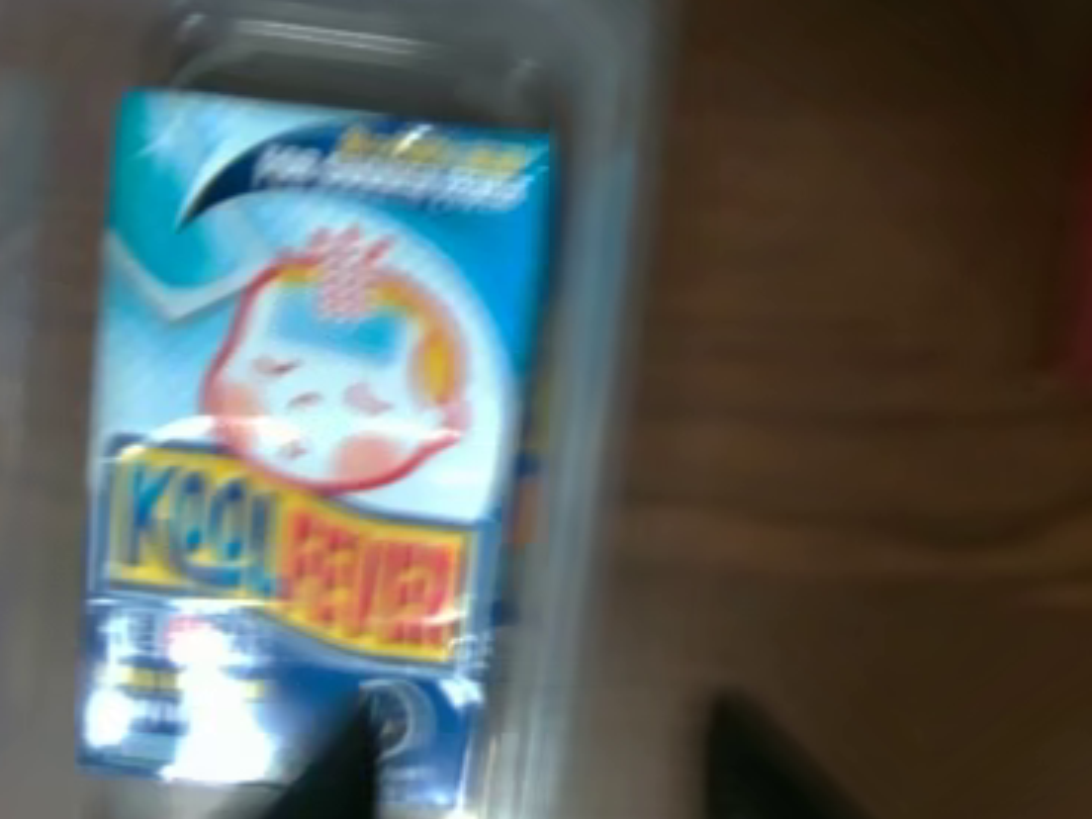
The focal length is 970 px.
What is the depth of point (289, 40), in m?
0.250
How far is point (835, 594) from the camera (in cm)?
28.1
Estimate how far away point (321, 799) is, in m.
0.073
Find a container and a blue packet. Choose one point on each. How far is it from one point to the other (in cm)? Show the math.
Container: at (452, 1), depth: about 25.1 cm
Blue packet: at (327, 235), depth: about 22.5 cm
Offset across the image: about 7.1 cm
Depth offset = 25.1 - 22.5 = 2.6 cm
Total distance = sqrt(offset across the image^2 + depth offset^2) = sqrt(7.1^2 + 2.6^2) = 7.6 cm
